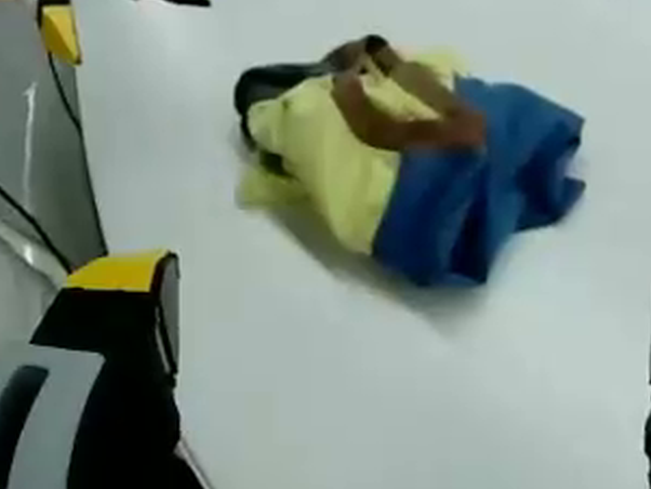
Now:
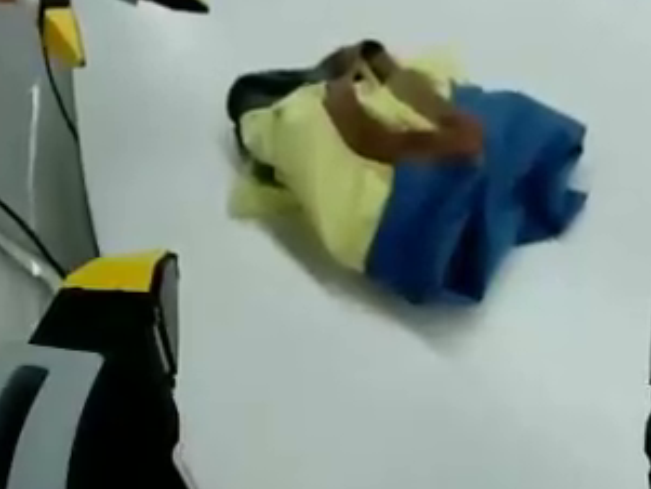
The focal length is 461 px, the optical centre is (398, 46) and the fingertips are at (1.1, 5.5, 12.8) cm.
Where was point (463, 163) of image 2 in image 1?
[466, 153]
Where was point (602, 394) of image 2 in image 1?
[600, 385]
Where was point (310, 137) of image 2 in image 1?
[318, 127]
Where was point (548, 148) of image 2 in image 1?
[548, 139]
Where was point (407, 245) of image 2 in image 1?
[412, 231]
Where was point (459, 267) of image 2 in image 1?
[462, 252]
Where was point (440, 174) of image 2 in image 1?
[443, 162]
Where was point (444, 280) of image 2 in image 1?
[448, 264]
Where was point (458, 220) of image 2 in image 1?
[461, 207]
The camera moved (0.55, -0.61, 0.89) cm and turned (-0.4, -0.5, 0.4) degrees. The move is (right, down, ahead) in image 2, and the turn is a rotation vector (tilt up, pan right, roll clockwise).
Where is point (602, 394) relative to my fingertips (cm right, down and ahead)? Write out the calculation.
In image 1: (600, 385)
Lens distortion: too large to triangulate
Depth by eye: about 14.0 cm
Right of the camera: about 8.7 cm
Down from the camera: about 14.8 cm
Offset = (right, down, depth) - fingertips = (8.7, 14.8, 14.0) - (1.1, 5.5, 12.8) = (7.6, 9.3, 1.2) cm
Would the fingertips close on that exact spot? no
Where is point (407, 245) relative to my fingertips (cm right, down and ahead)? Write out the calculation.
In image 1: (412, 231)
Lens distortion: too large to triangulate
Depth by eye: about 19.9 cm
Right of the camera: about 0.4 cm
Down from the camera: about 9.2 cm
Offset = (right, down, depth) - fingertips = (0.4, 9.2, 19.9) - (1.1, 5.5, 12.8) = (-0.7, 3.7, 7.1) cm
Would the fingertips close on that exact spot? no
